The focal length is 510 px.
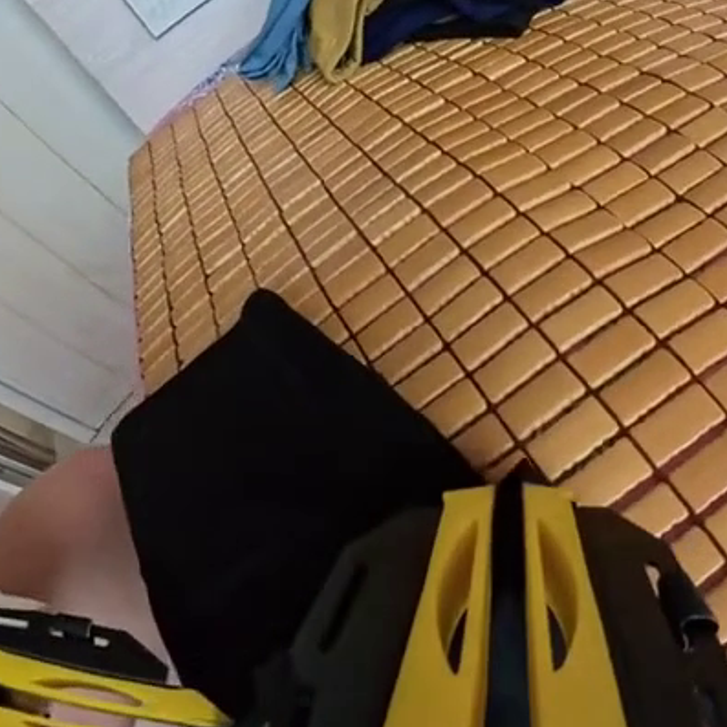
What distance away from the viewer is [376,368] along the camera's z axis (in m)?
0.282

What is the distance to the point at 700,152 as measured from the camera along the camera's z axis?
258 mm

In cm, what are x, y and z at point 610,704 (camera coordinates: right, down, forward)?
(3.2, 4.6, 5.3)

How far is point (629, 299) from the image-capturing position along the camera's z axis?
0.741 ft

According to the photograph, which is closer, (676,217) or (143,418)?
(676,217)

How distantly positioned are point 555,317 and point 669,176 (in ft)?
0.395

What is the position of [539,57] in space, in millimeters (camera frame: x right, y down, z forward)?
(128, -265, 389)

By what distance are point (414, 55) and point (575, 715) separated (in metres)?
0.559

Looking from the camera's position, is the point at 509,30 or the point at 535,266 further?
the point at 509,30

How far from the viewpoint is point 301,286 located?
356 millimetres

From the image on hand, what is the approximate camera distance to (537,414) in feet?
0.723

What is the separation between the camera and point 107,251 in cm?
113.1

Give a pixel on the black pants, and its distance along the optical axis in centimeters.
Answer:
[244, 455], 29.9 centimeters

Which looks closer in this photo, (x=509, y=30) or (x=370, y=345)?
(x=370, y=345)

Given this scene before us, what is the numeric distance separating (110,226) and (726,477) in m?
1.213

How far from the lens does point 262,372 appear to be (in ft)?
1.065

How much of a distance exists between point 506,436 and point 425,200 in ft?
0.596

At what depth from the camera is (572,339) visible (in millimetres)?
230
